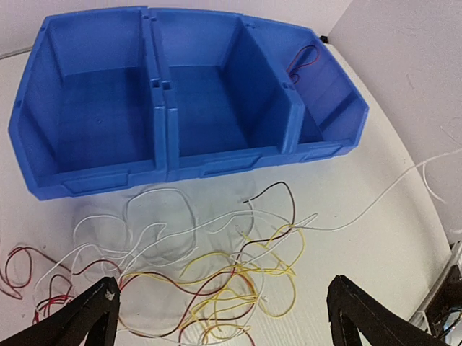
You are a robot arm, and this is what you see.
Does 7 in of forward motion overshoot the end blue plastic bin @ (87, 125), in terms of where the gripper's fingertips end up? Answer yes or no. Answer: No
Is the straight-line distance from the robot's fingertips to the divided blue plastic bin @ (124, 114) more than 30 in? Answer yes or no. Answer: No
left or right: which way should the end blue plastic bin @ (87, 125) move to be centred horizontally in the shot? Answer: right
